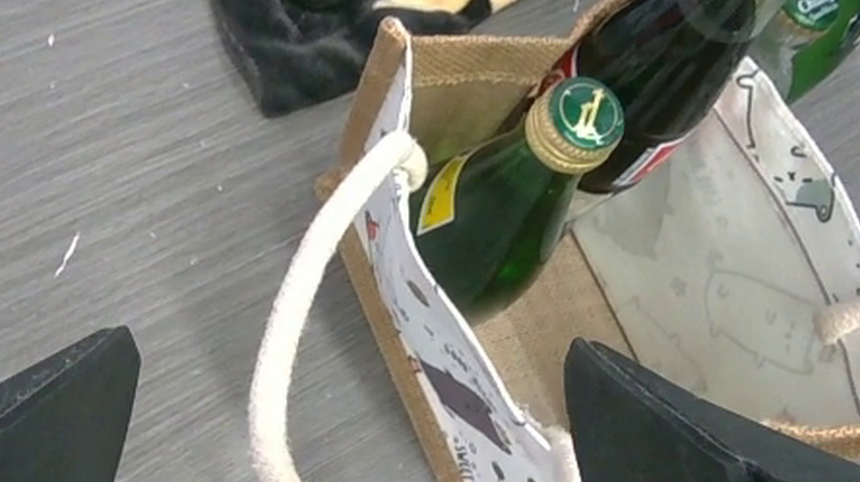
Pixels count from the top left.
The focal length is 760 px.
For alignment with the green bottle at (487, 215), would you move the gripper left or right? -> Right.
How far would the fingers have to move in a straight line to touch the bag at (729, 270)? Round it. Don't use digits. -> Ten inches.
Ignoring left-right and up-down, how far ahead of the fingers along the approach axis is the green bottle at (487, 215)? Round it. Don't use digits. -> Four inches.
